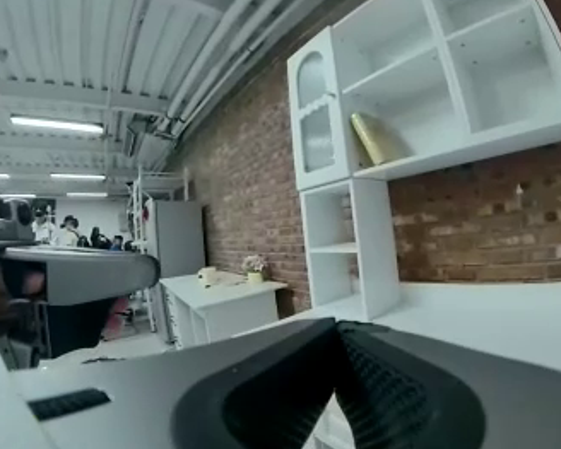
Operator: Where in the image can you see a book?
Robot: 378,139
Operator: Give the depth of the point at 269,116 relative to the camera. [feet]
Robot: 6.0 feet
